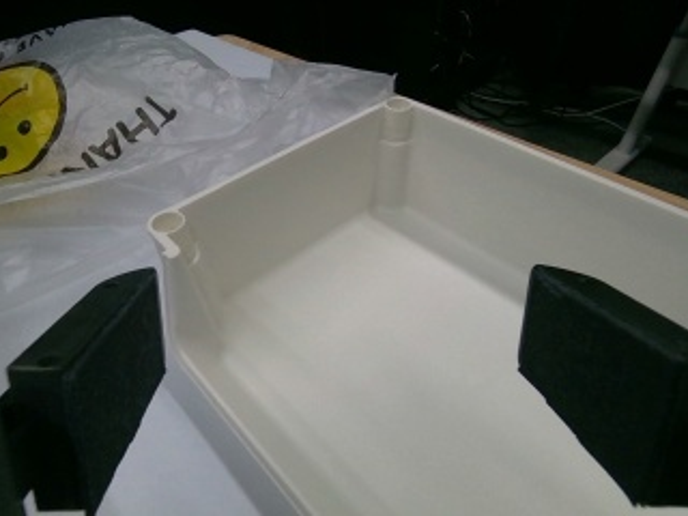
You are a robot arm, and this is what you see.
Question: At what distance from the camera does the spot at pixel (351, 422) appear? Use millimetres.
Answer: 239 millimetres

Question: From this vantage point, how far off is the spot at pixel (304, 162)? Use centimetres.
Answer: 28.3 centimetres

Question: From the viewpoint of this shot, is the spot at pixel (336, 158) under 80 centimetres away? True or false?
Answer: true

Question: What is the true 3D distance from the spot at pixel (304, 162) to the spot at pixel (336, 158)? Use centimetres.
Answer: 2.8 centimetres

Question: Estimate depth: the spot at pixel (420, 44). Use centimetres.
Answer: 157.3 centimetres

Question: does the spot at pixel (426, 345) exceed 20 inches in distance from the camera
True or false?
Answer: false

